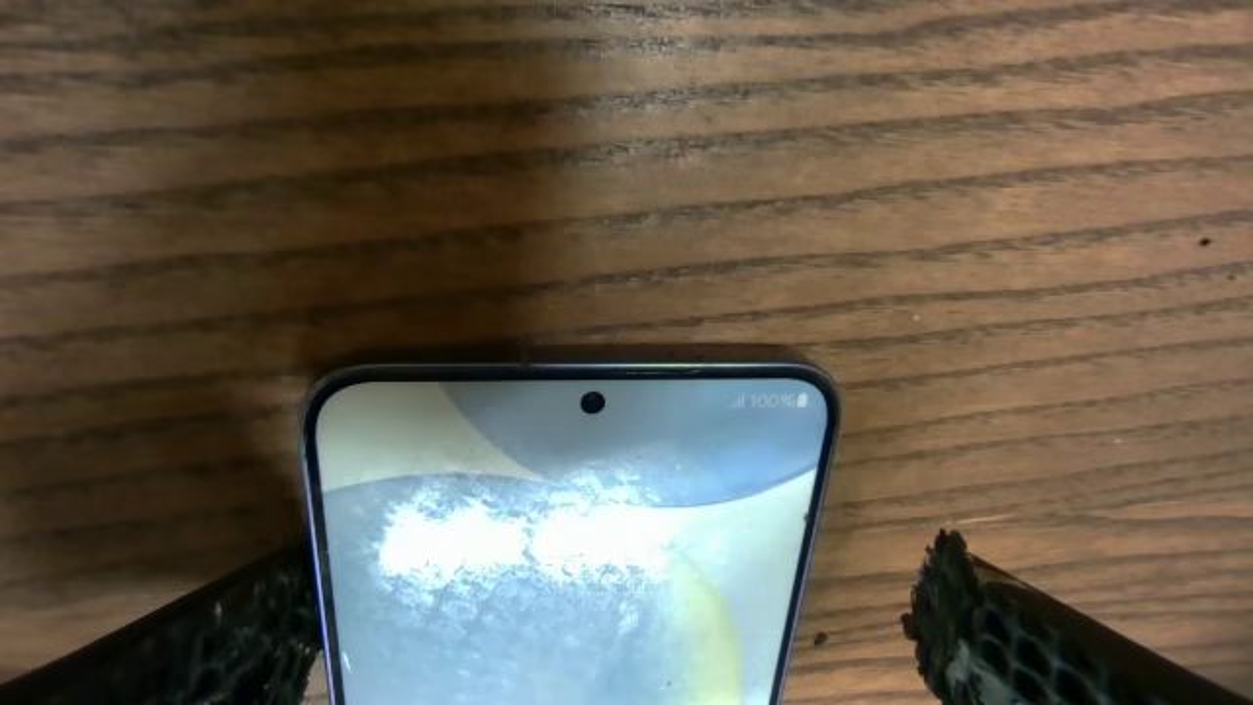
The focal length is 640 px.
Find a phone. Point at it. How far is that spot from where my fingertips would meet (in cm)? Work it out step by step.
Where the fingertips would meet: pixel (622, 580), depth ≈ 9.5 cm
Phone: pixel (562, 508), depth ≈ 9.1 cm
Forward = object depth - fingertip depth = 9.1 - 9.5 = -0.4 cm
Right of the fingertips ≈ -0.8 cm
Down from the fingertips ≈ -1.2 cm
Total distance = √(forward² + right² + down²) = √((-0.4)² + (-0.8)² + (-1.2)²) = 1.5 cm
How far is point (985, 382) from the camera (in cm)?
10.8
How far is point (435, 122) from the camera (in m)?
0.076
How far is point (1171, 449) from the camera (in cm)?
12.4
